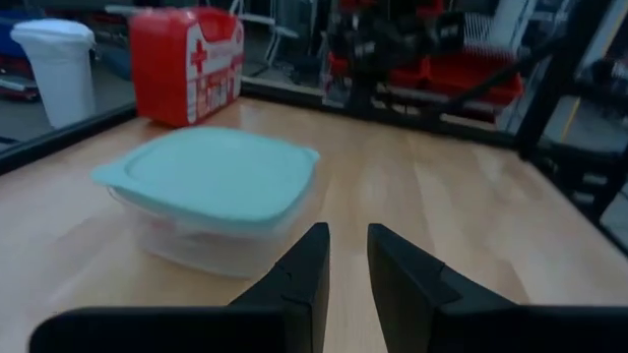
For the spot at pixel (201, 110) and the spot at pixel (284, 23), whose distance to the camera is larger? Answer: the spot at pixel (284, 23)
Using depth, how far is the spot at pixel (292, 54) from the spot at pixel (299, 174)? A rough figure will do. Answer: 330 cm
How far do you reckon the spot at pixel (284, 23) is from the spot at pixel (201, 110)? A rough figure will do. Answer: 314 cm
